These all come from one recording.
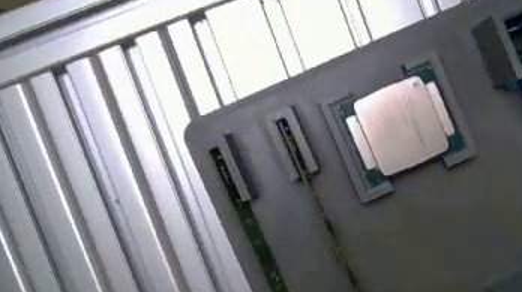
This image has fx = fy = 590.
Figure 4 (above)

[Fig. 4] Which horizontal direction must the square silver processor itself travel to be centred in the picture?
left
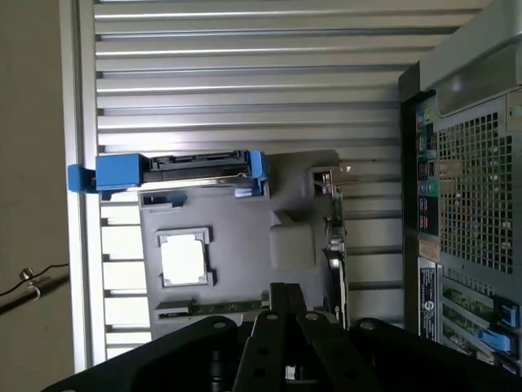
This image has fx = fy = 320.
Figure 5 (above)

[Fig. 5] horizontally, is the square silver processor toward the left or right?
left
